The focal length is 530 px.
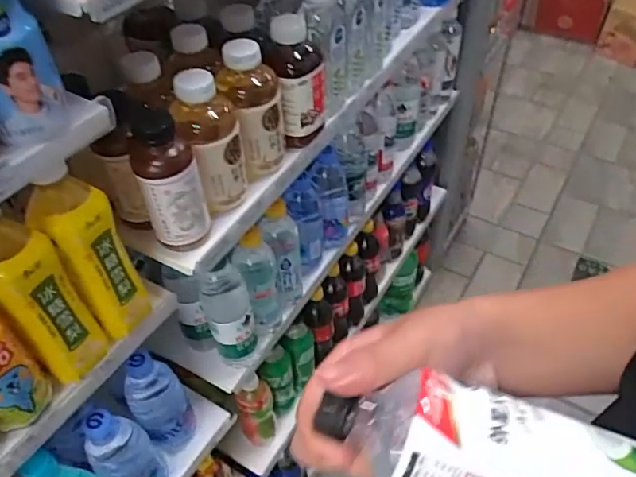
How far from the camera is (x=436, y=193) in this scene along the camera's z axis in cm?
147.2

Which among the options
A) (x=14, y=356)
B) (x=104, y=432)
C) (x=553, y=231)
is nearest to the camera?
(x=14, y=356)

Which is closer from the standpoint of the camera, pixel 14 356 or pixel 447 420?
pixel 447 420

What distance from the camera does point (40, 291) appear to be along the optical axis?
451 millimetres

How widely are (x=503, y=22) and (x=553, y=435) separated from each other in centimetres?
142.1

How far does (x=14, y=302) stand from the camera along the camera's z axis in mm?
435

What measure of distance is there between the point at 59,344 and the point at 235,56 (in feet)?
1.116

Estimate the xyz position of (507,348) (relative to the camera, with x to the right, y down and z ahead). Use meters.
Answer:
(0.116, 0.067, 0.324)

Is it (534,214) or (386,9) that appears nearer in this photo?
(386,9)

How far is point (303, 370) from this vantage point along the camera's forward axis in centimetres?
103.8

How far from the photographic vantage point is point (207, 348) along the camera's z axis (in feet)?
2.692

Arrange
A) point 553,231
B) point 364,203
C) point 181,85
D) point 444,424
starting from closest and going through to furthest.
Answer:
point 444,424, point 181,85, point 364,203, point 553,231

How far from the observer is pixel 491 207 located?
210.0 cm

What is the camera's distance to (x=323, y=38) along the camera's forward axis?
68.7 cm

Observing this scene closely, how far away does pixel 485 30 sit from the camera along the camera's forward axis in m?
1.355

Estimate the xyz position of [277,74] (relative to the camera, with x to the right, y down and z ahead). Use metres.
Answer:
(-0.049, -0.197, 0.645)

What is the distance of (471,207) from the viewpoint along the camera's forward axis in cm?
205.8

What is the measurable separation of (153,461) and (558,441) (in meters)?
0.576

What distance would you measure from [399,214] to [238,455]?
0.635 metres

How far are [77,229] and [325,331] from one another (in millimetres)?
654

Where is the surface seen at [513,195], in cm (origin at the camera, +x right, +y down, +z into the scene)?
(78.7, -17.4, 214.9)

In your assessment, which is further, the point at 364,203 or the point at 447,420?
the point at 364,203

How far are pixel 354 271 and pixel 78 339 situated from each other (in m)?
0.656
